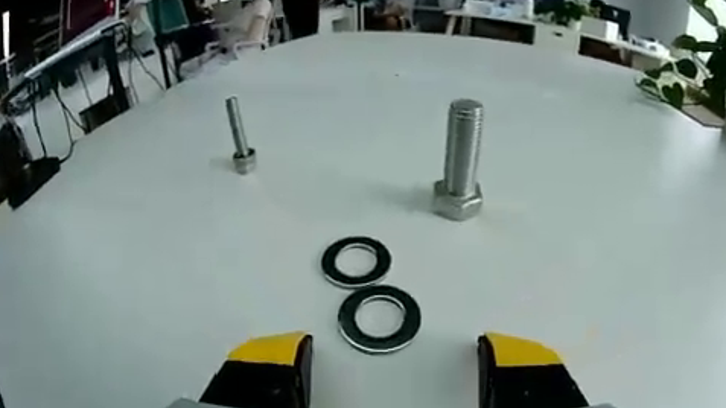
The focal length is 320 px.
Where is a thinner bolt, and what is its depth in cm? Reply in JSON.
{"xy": [238, 134], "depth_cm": 21.9}
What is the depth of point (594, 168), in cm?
23.0
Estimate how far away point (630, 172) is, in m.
0.225
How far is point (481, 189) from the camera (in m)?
0.205
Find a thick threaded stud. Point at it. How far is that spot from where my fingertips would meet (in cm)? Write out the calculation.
Where the fingertips would meet: pixel (408, 328), depth ≈ 12.8 cm
Thick threaded stud: pixel (460, 159), depth ≈ 16.7 cm
Ahead = object depth − fingertip depth = 16.7 − 12.8 = 3.9 cm
Right of the fingertips ≈ 3.1 cm
Down from the fingertips ≈ -7.6 cm
Distance = √(ahead² + right² + down²) = √(3.9² + 3.1² + (-7.6)²) = 9.1 cm
